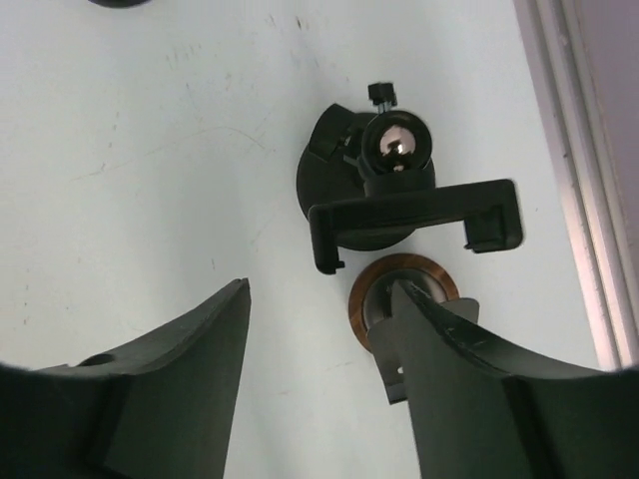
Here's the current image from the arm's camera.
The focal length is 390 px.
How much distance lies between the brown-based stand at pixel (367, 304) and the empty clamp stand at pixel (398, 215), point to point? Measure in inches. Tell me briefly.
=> My estimate is 6.7 in.
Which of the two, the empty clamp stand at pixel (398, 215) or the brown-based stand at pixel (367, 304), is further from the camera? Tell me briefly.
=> the brown-based stand
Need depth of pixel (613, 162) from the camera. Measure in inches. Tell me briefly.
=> That's 13.4 in.
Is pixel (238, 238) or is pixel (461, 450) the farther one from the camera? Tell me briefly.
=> My answer is pixel (238, 238).
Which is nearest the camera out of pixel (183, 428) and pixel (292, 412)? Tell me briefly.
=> I'd say pixel (183, 428).
